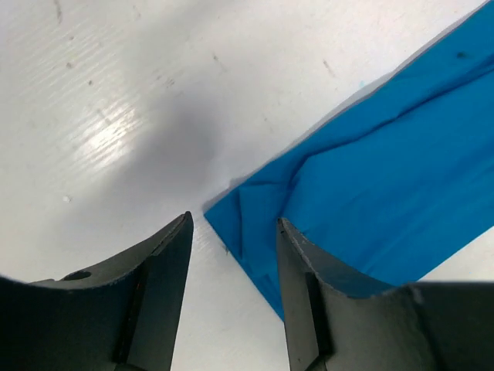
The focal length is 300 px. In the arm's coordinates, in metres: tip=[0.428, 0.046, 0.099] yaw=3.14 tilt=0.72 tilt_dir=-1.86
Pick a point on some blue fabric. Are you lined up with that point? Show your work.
Blue fabric: at (388, 187)
Going straight down, the gripper lands at: (212, 188)
Offset right in the picture: about 0.153 m
Offset up in the picture: about -0.004 m
Picture right, in the arm's axes = (cos(yaw), sin(yaw)) = (cos(3.14), sin(3.14)) = (-1.000, 0.002)
Picture up, in the arm's axes = (-sin(yaw), cos(yaw)) = (-0.002, -1.000)
Move = offset right * picture right + offset up * picture up = 0.153 * (-1.000, 0.002) + (-0.004) * (-0.002, -1.000) = (-0.153, 0.004) m
Goal = tip + move = (0.428, 0.046) + (-0.153, 0.004) = (0.275, 0.050) m
Distance to move = sqrt((-0.153)^2 + 0.004^2) = 0.153 m
Lined up (within 0.02 m)? 0.153 >= 0.02, so no
